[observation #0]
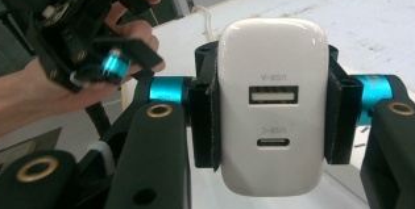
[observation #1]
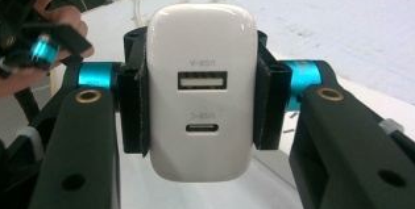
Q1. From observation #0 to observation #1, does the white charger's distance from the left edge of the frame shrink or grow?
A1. shrink

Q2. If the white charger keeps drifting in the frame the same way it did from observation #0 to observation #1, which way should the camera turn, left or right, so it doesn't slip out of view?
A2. left

